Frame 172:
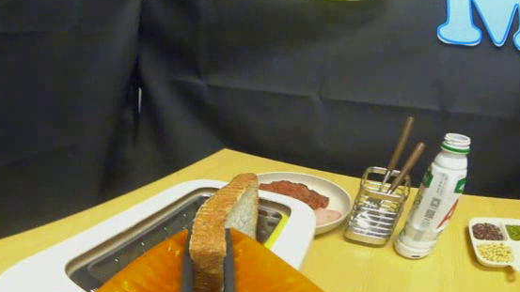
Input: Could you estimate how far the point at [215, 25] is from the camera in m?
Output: 0.801 metres
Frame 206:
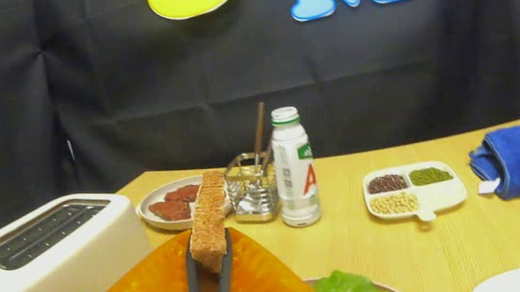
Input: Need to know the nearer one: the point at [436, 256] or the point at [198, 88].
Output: the point at [436, 256]
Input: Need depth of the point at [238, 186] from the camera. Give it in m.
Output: 0.509 metres
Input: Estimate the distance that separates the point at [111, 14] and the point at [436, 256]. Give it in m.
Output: 1.031 metres
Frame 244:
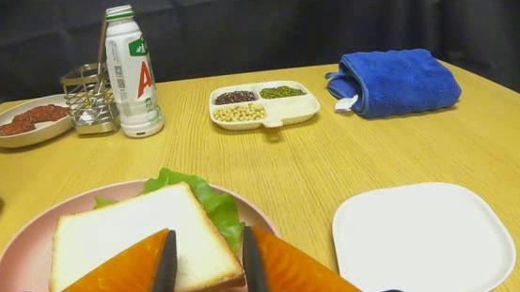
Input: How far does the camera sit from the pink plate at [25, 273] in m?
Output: 0.168 metres
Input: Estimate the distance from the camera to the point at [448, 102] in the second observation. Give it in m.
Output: 0.671 metres
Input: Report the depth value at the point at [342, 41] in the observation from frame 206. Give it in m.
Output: 0.686 metres
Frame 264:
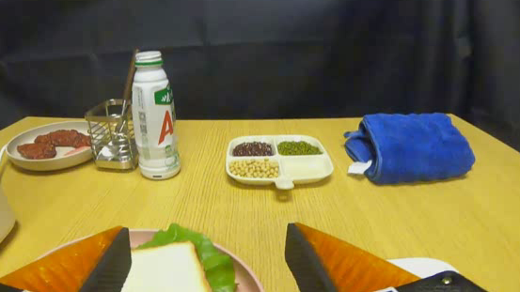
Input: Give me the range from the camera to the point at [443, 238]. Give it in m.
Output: 0.307 metres
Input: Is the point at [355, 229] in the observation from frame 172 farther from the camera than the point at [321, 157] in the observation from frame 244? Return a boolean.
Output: true
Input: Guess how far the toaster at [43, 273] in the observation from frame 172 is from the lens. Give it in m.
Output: 0.118 metres
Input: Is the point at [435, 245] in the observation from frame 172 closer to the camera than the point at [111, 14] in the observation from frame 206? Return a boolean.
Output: true
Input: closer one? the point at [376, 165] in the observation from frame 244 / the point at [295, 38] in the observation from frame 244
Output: the point at [376, 165] in the observation from frame 244
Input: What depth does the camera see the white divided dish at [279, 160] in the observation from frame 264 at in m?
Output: 0.474 metres
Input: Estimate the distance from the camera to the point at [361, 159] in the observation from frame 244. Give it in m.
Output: 0.338 metres
